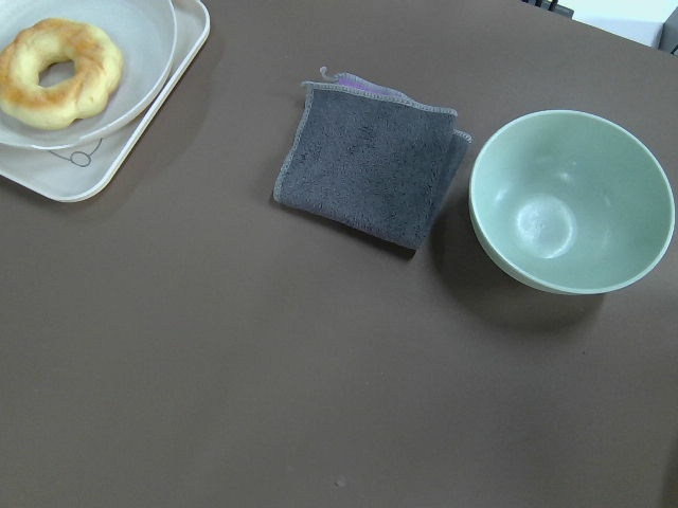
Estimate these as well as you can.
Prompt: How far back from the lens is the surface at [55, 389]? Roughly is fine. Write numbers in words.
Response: Thirty-five centimetres

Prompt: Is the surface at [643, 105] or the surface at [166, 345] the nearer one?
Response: The surface at [166, 345]

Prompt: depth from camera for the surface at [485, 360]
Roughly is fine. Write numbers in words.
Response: Thirty-five centimetres

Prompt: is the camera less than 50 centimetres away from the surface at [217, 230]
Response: Yes

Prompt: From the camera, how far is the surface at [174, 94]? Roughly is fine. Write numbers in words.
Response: Forty-three centimetres

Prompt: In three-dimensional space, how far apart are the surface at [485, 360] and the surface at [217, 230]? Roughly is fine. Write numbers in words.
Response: Twenty-two centimetres

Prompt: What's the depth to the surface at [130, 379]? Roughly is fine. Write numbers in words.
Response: Thirty-five centimetres

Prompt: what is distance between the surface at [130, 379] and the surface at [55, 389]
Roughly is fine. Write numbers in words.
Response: Five centimetres

